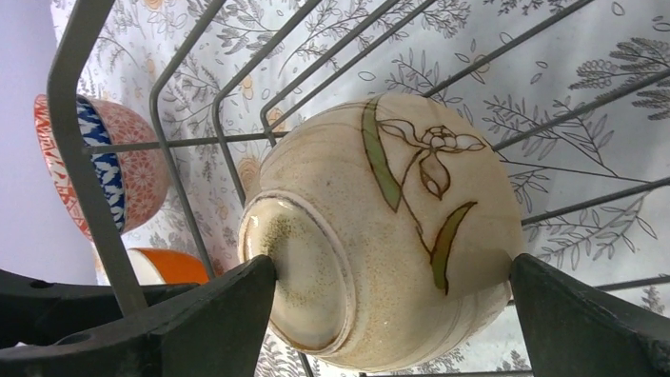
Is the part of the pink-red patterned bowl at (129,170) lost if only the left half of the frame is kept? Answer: no
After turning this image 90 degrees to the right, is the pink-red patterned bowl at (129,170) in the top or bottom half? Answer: top
